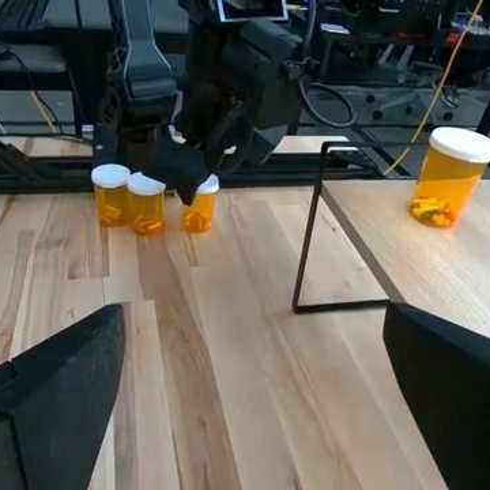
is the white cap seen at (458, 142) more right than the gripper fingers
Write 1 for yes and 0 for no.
1

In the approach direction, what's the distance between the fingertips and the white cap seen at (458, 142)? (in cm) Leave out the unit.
23.1

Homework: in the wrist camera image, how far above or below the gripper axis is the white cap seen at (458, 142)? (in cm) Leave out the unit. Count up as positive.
1.3

